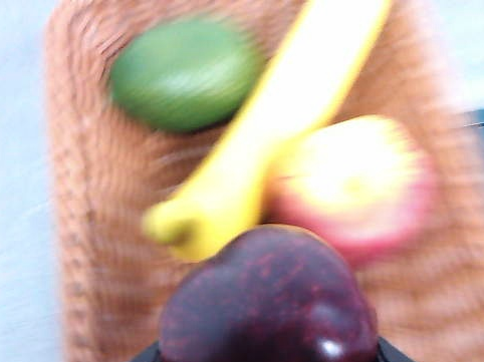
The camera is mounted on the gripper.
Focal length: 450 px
**Scanning the image like a line of English text, which would you come to first, the green fruit at <184, 71> or the banana? Return JSON.**
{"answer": "the green fruit"}

**In a depth map from this camera where larger values mean farther, would the red apple have a larger value than the plum? Return JSON.**
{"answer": "yes"}

**If the camera pans right, will the red apple drift toward the middle of the frame? Return JSON.**
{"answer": "yes"}

**Would a block dropped immediately to the image-right of the red apple crowd the space between the red apple and the banana? Return JSON.**
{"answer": "no"}

**Suppose the camera faces due south. Is the green fruit at <184, 71> on the east or west side of the plum? Return JSON.**
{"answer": "east"}

**A list sorted from nearest to farthest from the camera puts the green fruit at <184, 71> before the plum. Is that order wrong or correct? Return JSON.**
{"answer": "wrong"}

